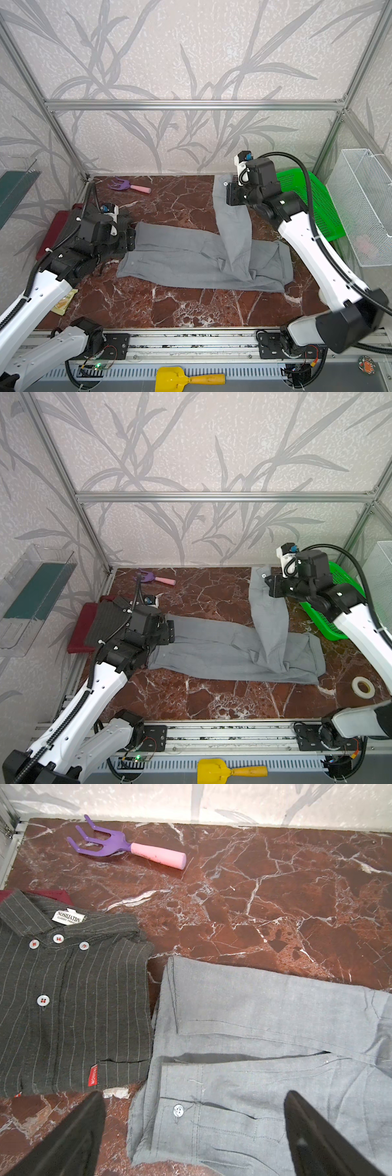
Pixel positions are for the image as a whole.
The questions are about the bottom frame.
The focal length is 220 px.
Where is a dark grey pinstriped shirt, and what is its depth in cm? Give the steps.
Location: (11, 1004)
Opposite edges: (18, 890), (18, 1095)
Size in the image = 1095 - 890 = 205 px
Physical size: about 24.2 cm
Depth = focal length * physical size / size in the image = 220 * 24.2 / 205 = 26.0 cm
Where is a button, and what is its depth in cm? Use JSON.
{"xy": [177, 1110], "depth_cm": 25.3}
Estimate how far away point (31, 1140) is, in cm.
25.1
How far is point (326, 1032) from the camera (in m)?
0.302
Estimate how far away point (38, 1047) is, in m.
0.227
